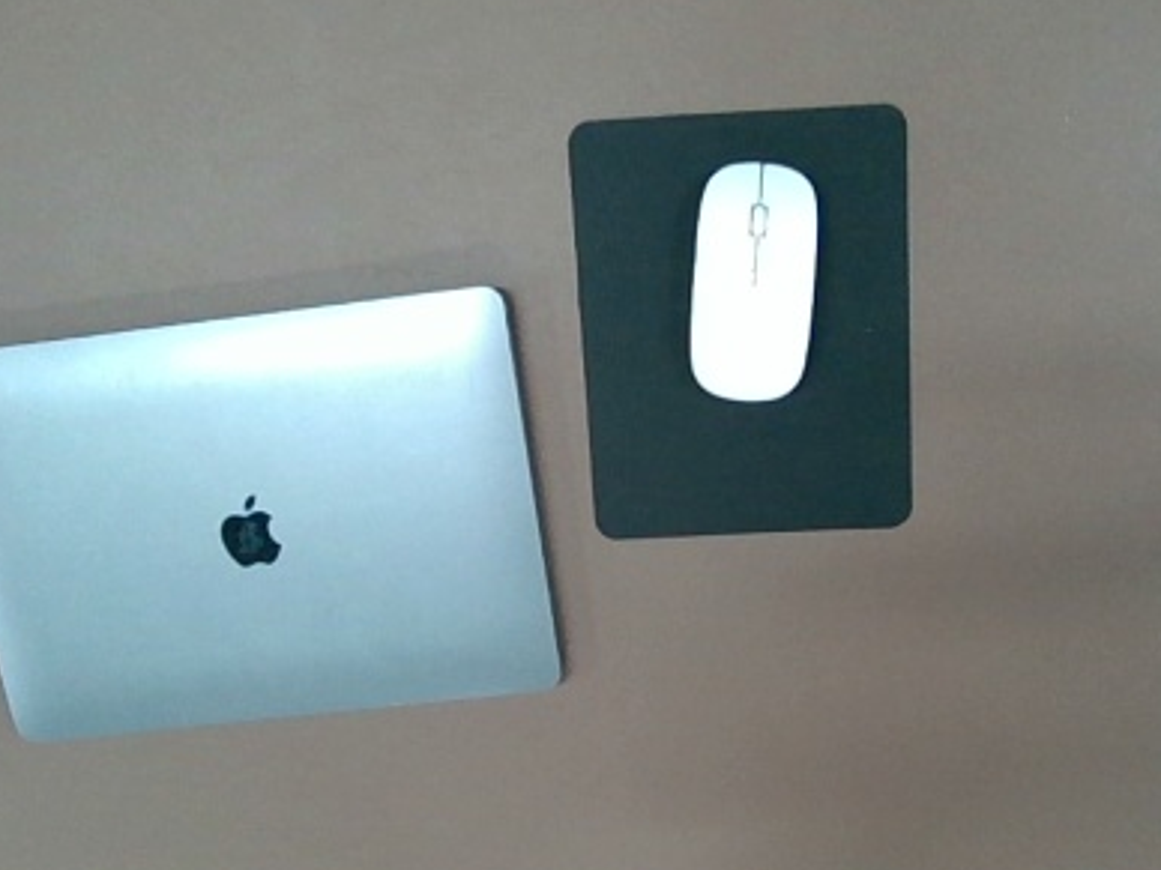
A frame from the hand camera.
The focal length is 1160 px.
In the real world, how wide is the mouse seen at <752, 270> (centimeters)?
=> about 5.8 cm
